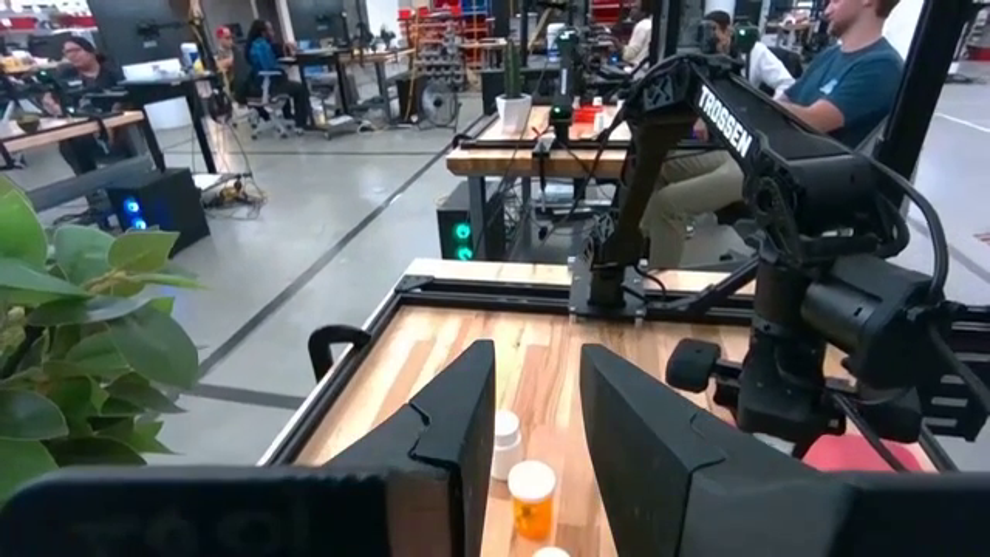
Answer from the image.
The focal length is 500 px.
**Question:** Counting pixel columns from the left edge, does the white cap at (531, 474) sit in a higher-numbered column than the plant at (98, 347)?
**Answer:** yes

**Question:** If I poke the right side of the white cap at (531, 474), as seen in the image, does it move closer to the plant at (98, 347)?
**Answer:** yes

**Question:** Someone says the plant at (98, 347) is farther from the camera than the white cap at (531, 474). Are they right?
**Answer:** no

